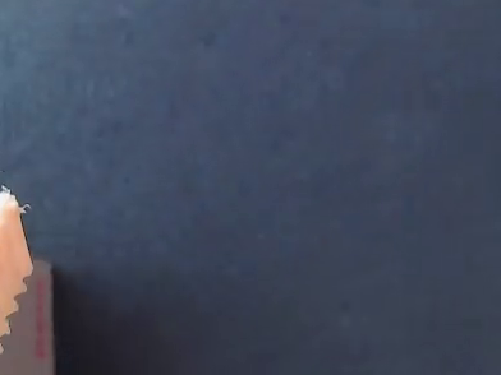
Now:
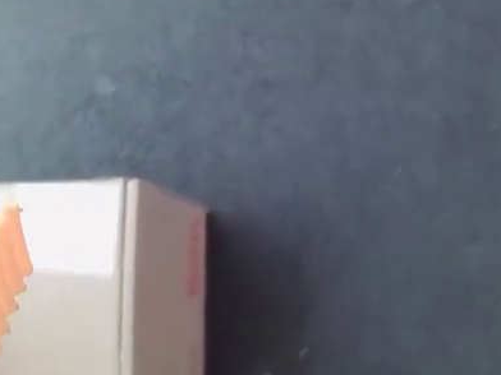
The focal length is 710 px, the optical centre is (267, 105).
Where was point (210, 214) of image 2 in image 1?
[54, 271]
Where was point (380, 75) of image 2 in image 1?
[244, 119]
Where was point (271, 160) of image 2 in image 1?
[122, 210]
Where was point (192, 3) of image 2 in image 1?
[40, 29]
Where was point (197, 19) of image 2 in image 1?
[45, 48]
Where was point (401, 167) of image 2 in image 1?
[268, 223]
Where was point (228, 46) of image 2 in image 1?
[77, 80]
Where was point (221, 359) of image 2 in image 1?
out of view
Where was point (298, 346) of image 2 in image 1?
out of view
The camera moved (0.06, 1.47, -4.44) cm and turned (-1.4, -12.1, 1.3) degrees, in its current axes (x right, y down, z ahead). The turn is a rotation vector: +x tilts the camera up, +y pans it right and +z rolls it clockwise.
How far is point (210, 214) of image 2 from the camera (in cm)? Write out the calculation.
In image 1: (54, 271)
Lens distortion: too large to triangulate
Depth by eye ≈ 41.8 cm
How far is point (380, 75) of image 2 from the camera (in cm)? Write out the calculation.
In image 1: (244, 119)
Lens distortion: small
With the camera's turn undone = (244, 119) rotated by (1.4, 12.1, -1.3) degrees = (395, 100)
Parallax in y = 100 − 75 = 25 px
Pixels from centre = 100 − 105 = -5 px
Depth = (focal length × move down − pixels from centre × move ahead) / parallax = (710 × 1.47 − (-5) × (-4.44)) / 25 = (1043.7 − 22.2) / 25 = 1021.5 / 25 = 40.9 cm
